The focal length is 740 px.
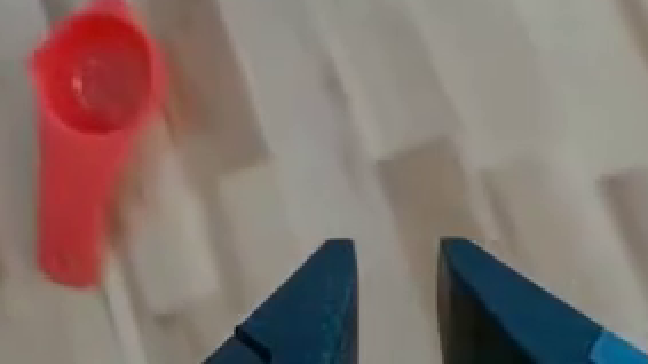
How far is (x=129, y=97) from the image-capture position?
0.358 metres

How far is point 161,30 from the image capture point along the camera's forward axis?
37.4 cm

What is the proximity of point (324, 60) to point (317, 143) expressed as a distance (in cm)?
4.1

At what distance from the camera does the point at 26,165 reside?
37.7 centimetres

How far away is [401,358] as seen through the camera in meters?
0.340

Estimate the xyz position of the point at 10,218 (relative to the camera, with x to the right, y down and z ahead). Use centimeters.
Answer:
(-15.6, 1.8, 37.5)

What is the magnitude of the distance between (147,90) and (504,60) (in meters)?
0.167

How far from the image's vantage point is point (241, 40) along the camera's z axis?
0.367m

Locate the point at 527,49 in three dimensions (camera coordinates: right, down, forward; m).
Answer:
(0.096, -0.063, 0.346)

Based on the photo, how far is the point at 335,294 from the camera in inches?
3.38

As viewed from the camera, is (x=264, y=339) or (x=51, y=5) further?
(x=51, y=5)

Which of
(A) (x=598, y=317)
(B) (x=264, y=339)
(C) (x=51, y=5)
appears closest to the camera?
(B) (x=264, y=339)

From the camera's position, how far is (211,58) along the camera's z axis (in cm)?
36.8

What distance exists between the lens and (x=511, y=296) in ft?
0.279

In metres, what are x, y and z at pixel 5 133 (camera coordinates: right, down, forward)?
(-0.162, -0.025, 0.380)

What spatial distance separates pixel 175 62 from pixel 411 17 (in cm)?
11.9

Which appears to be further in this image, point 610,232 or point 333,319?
point 610,232

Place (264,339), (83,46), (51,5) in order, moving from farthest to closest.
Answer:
(51,5) > (83,46) > (264,339)

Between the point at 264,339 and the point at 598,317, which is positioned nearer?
the point at 264,339

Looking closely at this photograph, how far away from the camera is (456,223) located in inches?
13.48

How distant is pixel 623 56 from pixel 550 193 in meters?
0.073

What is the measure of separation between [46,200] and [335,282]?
292mm

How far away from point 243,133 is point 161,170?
4.4cm
